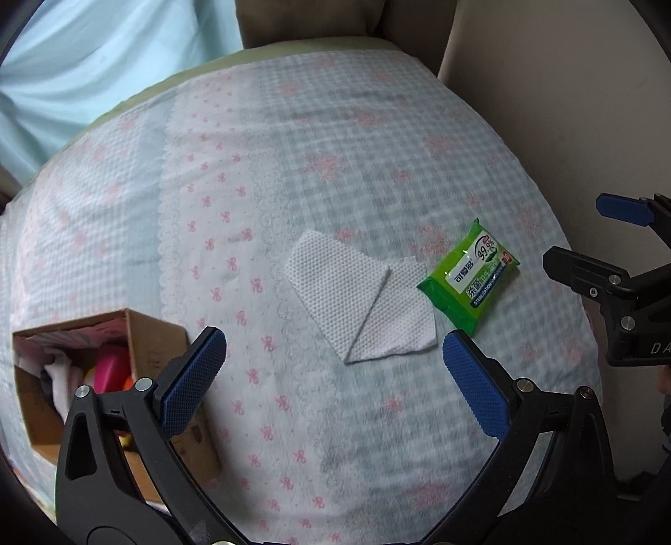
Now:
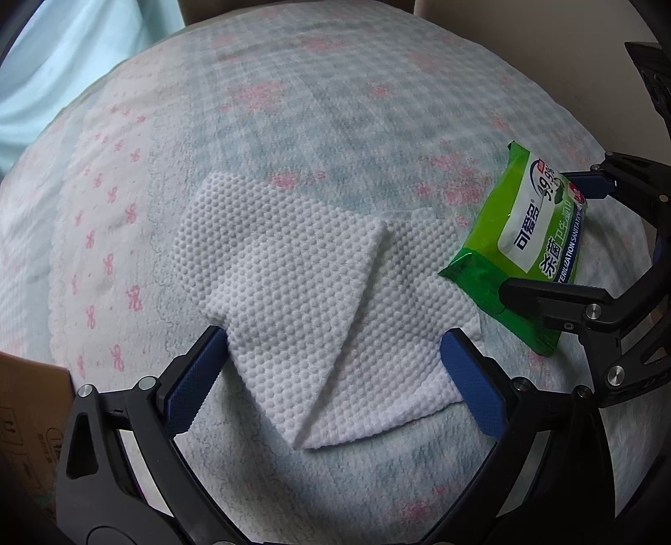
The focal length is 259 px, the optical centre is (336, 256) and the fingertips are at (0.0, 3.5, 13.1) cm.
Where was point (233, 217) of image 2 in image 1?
[321, 254]
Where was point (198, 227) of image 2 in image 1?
[302, 255]
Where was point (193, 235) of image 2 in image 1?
[300, 259]
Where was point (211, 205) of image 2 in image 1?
[310, 246]
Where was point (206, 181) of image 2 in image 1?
[306, 233]
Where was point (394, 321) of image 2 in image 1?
[389, 307]
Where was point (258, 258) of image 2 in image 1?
[332, 275]
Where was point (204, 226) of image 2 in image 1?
[306, 255]
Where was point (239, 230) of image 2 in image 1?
[323, 260]
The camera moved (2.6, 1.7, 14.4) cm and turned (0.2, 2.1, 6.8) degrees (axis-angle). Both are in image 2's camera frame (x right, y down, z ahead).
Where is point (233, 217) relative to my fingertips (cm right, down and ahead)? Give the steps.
In image 1: (321, 254)
Lens distortion: too large to triangulate
Estimated depth: about 11.6 cm
Right of the camera: about -4.9 cm
Down from the camera: about -1.9 cm
Offset = (right, down, depth) - fingertips = (-4.9, -1.9, 11.6) - (0.0, 3.5, 13.1) = (-4.9, -5.4, -1.5) cm
Between the fingers? no
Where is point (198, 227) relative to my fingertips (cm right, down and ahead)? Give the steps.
In image 1: (302, 255)
Lens distortion: too large to triangulate
Estimated depth: about 11.3 cm
Right of the camera: about -6.7 cm
Down from the camera: about -1.4 cm
Offset = (right, down, depth) - fingertips = (-6.7, -1.4, 11.3) - (0.0, 3.5, 13.1) = (-6.7, -4.9, -1.8) cm
Between the fingers? no
